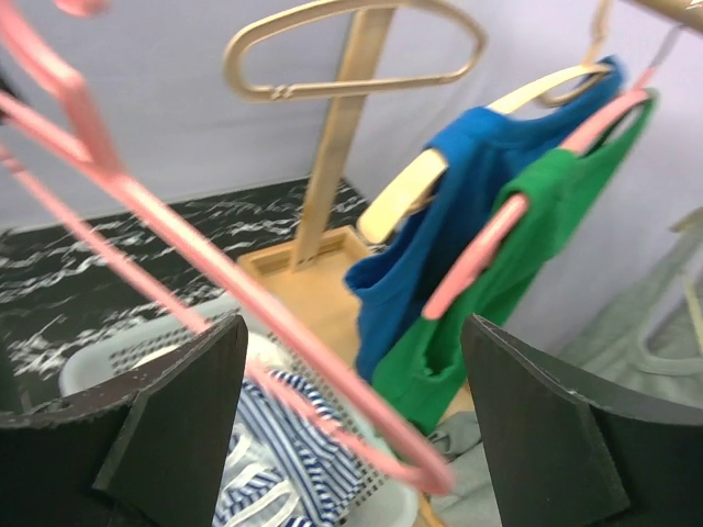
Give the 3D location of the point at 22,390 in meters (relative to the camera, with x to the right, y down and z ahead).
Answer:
(-0.408, 0.149, 0.520)

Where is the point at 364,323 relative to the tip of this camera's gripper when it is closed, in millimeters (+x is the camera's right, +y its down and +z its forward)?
(11, 42, 328)

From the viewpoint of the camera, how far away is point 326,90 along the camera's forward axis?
0.483 m

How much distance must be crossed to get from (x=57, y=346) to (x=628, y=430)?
677 millimetres

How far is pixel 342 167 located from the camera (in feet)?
2.134

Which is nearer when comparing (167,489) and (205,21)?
(167,489)

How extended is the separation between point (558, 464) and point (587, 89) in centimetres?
39.7

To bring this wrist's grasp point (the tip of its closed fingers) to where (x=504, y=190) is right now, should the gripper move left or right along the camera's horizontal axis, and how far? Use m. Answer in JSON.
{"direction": "right", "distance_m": 0.097}

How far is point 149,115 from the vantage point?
2.431 ft

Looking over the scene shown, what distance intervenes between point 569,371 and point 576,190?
32.8cm

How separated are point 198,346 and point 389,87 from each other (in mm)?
506

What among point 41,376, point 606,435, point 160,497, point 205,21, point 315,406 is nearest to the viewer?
point 606,435

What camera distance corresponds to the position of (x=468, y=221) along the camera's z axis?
37.8 cm

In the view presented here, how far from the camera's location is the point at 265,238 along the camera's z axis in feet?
2.695

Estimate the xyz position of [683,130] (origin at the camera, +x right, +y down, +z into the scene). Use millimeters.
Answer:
(399, -168, 517)

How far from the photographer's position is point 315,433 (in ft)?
1.544

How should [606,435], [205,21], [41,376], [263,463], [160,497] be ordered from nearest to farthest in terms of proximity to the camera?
[606,435], [160,497], [263,463], [41,376], [205,21]

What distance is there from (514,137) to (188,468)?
317mm

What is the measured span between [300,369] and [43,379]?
12.69 inches

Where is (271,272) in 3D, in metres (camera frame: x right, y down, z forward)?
(-0.146, 0.008, 0.751)

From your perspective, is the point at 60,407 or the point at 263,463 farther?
the point at 263,463

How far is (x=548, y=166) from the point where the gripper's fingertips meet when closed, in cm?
19.0

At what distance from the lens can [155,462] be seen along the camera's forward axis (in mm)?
82

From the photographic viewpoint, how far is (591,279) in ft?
2.158

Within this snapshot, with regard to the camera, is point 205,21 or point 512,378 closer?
point 512,378

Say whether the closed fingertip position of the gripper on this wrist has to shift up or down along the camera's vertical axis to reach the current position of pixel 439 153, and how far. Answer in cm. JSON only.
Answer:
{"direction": "up", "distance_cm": 10.0}

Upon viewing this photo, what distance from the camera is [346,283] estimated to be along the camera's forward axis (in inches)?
17.33
